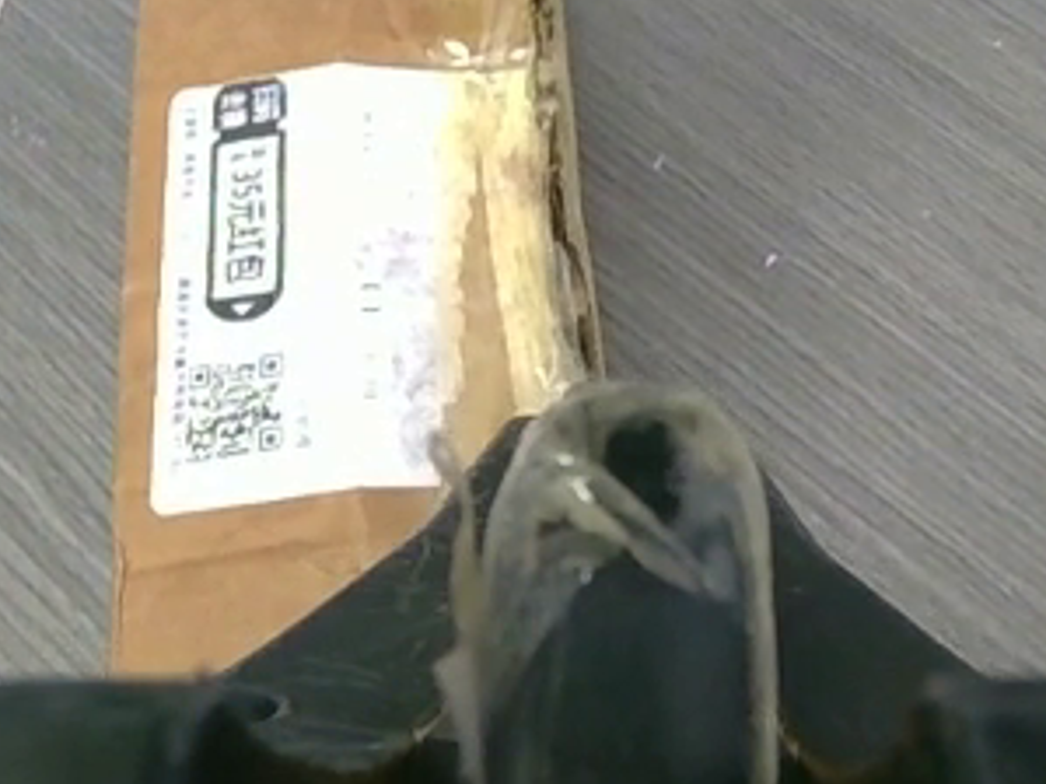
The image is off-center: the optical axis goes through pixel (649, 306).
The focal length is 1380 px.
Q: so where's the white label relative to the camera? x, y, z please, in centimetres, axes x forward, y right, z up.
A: [21.2, -5.4, -0.7]
